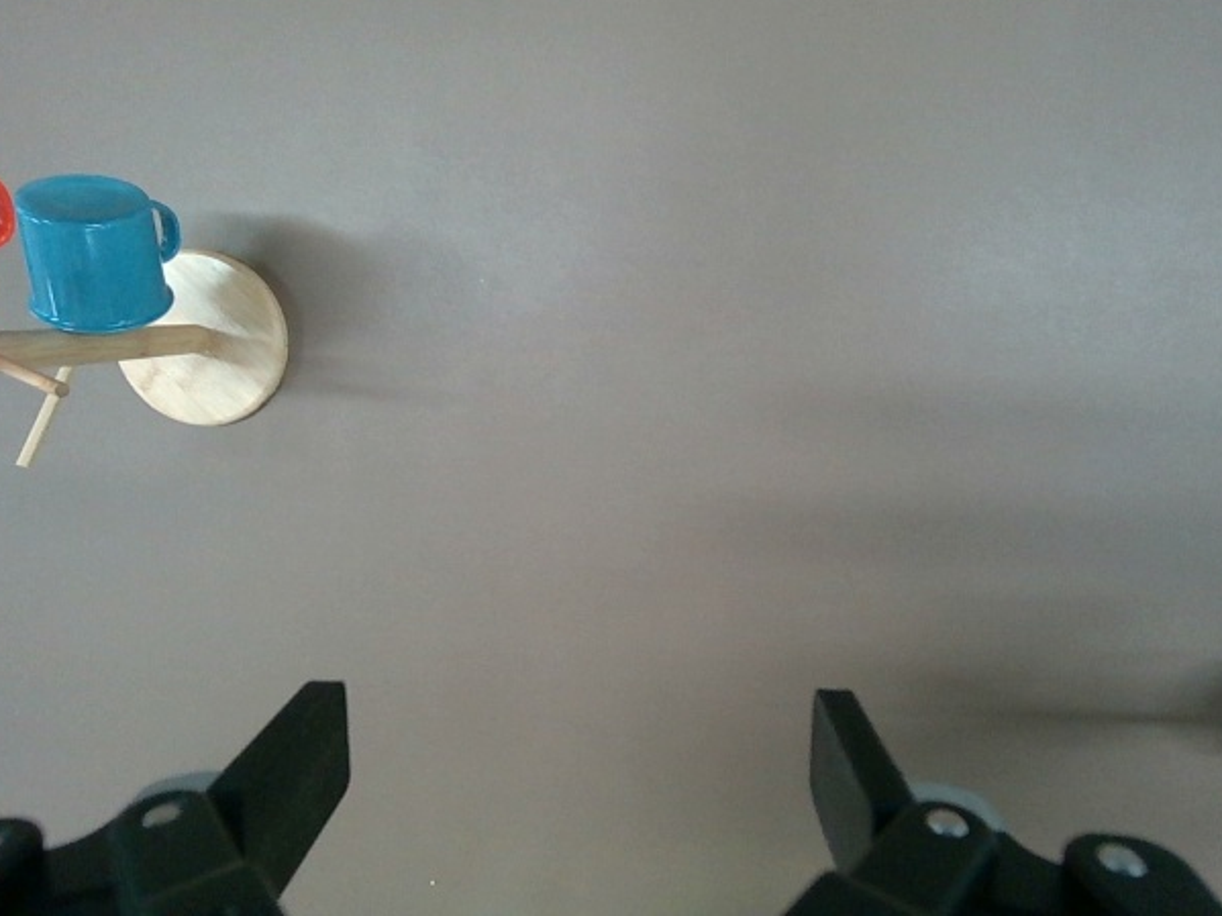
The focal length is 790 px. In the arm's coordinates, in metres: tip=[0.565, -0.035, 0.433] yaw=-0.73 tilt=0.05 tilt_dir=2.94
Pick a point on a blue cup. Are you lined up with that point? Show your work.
Blue cup: at (96, 251)
Spot straight below the gripper: (640, 454)
Error right in the picture ≈ -0.295 m
Error up in the picture ≈ 0.137 m
Picture right, in the arm's axes = (cos(yaw), sin(yaw)) = (cos(-0.73), sin(-0.73)) = (0.745, -0.667)
Picture up, in the arm's axes = (-sin(yaw), cos(yaw)) = (0.667, 0.745)
Move = error right · picture right + error up · picture up = -0.295 · (0.745, -0.667) + 0.137 · (0.667, 0.745) = (-0.128, 0.299) m
New position = tip + move = (0.565, -0.035) + (-0.128, 0.299) = (0.437, 0.264) m
Length of the move = √((-0.128)² + 0.299²) = 0.325 m
Lined up (within 0.02 m)? 0.325 ≥ 0.02, so no
